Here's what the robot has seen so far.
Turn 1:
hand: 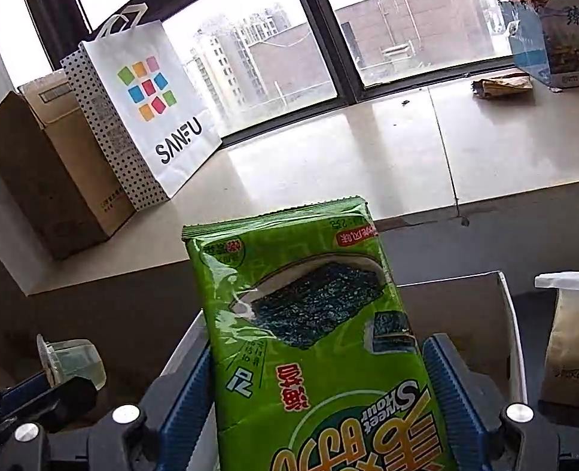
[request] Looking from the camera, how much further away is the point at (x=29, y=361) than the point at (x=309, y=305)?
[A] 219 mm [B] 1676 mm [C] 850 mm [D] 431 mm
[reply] C
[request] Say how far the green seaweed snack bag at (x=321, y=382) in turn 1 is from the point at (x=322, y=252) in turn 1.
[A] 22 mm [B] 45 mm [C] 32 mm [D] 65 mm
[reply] B
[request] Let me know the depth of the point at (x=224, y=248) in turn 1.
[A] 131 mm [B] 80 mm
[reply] A
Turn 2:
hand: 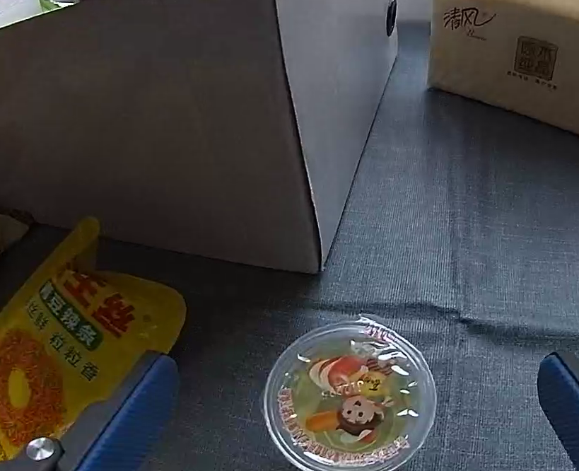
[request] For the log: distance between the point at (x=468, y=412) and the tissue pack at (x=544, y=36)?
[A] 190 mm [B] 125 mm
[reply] A
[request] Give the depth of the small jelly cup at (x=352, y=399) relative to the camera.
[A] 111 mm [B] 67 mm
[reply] A
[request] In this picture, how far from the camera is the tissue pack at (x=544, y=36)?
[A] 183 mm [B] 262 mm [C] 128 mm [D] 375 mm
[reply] A
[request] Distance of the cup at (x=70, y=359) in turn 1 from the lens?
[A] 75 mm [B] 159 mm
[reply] B
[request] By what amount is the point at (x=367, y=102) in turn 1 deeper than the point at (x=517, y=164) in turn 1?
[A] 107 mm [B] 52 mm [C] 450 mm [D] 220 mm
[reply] C
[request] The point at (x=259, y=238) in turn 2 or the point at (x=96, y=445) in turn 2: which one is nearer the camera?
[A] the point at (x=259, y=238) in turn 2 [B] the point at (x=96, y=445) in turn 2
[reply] B
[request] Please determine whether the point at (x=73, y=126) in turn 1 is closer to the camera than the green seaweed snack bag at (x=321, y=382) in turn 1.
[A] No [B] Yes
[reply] A
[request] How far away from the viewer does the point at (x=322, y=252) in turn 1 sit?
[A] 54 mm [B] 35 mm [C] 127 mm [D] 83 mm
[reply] C
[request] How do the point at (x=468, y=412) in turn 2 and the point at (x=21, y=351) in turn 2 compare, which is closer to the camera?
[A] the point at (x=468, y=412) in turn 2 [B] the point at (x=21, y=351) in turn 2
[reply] A
